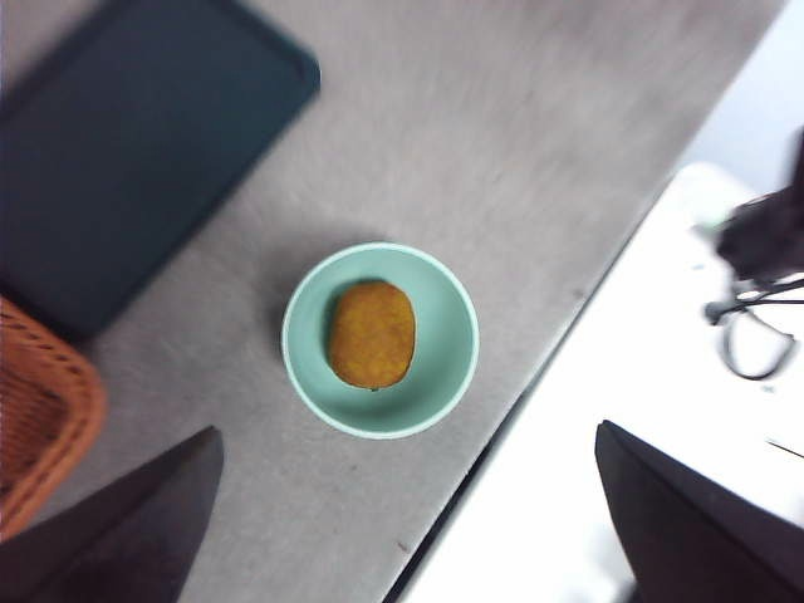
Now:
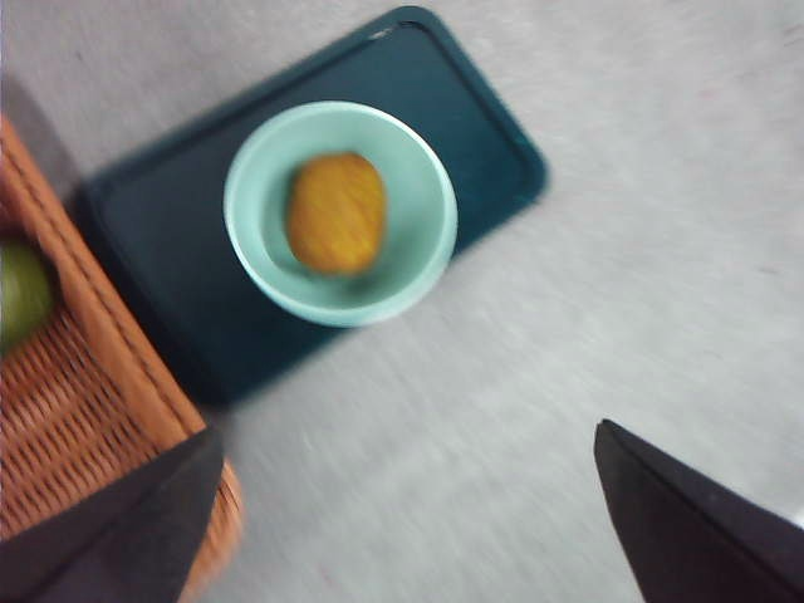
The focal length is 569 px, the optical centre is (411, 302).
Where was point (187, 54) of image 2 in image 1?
out of view
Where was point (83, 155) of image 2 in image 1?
out of view
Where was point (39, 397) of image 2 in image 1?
out of view
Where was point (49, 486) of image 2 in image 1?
out of view
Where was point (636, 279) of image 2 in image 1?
[421, 138]
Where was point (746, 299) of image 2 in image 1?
[516, 129]
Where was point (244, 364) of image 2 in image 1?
[96, 302]
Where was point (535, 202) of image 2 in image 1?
[318, 98]
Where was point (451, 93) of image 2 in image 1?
[216, 26]
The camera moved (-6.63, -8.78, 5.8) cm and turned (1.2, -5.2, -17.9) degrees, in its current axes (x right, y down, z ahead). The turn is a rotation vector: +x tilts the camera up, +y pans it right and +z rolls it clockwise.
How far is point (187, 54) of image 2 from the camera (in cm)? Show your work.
Same point in image 1: out of view, so can't triangulate
Estimated depth ≈ 38.2 cm
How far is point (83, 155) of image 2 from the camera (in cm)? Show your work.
Same point in image 1: out of view, so can't triangulate
Estimated depth ≈ 35.5 cm
